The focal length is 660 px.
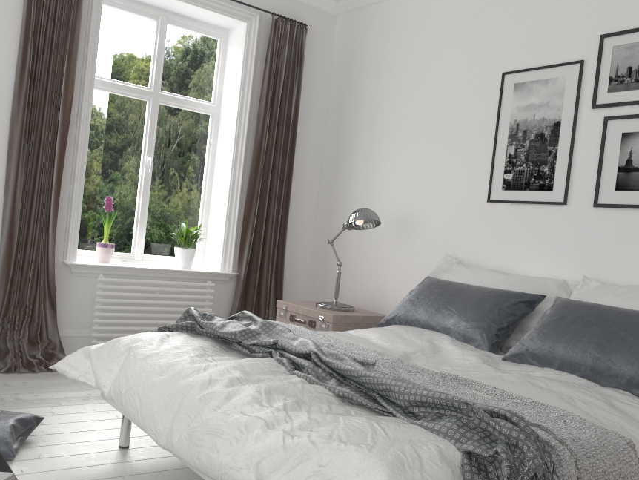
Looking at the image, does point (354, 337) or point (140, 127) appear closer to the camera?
point (354, 337)

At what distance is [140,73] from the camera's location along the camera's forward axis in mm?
4949

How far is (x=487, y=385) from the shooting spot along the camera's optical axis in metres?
2.33

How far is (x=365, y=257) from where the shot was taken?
5029mm

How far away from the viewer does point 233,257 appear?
5.13 metres

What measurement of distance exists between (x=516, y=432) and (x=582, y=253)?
220cm

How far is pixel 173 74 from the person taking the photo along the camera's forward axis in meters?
5.11

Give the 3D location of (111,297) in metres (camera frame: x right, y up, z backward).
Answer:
(-1.46, -0.40, -4.57)

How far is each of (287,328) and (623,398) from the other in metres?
1.39

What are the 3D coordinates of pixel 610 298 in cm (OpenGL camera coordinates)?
(138, -28, -315)

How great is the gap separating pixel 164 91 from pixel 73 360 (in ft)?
8.89

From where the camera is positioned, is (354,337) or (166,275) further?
(166,275)

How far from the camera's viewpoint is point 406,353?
3.13m

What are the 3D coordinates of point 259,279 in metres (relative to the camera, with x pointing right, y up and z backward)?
(-0.47, -0.31, -5.20)

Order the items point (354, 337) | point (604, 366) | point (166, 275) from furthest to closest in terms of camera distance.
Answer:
1. point (166, 275)
2. point (354, 337)
3. point (604, 366)

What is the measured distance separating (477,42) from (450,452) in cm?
330

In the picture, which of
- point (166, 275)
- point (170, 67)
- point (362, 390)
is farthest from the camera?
point (170, 67)

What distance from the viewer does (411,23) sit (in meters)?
4.84

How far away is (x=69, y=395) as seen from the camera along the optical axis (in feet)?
11.9

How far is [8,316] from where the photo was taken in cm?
410

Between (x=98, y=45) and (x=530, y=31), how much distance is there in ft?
9.17

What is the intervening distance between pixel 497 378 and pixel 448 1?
9.79ft

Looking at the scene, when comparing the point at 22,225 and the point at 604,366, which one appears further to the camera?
the point at 22,225
